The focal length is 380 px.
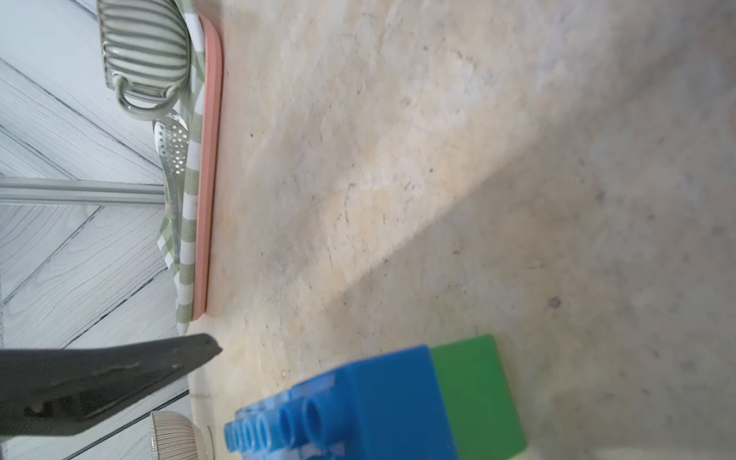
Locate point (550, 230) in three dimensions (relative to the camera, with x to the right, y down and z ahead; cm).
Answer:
(4.6, 0.0, 9.1)

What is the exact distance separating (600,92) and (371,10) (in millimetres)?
104

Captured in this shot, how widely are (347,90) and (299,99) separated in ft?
0.171

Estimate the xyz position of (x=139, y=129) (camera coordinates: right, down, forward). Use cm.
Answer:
(-37.7, -15.1, 66.2)

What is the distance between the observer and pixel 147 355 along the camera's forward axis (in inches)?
5.19

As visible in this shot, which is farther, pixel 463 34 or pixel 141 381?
pixel 141 381

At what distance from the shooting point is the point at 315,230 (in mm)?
203

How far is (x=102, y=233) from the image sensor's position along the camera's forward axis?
0.746 m

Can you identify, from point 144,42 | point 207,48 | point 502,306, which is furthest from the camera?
point 144,42

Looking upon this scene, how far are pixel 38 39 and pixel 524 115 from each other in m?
0.633

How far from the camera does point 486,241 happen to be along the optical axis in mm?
108

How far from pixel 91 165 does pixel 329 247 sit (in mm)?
684

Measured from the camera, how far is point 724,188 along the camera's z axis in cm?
6.5

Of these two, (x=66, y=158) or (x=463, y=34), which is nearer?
(x=463, y=34)

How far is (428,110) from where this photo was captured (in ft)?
0.424

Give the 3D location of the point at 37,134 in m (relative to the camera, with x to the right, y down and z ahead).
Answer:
(-0.502, -0.133, 0.615)

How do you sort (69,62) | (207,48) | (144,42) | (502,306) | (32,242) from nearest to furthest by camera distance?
(502,306) < (207,48) < (144,42) < (69,62) < (32,242)

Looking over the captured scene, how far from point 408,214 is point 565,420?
78 mm

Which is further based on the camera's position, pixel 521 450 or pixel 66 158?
pixel 66 158

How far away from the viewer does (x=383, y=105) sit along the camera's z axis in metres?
0.151

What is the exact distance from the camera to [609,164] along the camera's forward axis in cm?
8.1

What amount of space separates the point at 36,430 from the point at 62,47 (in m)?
0.550

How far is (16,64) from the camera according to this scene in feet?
1.725
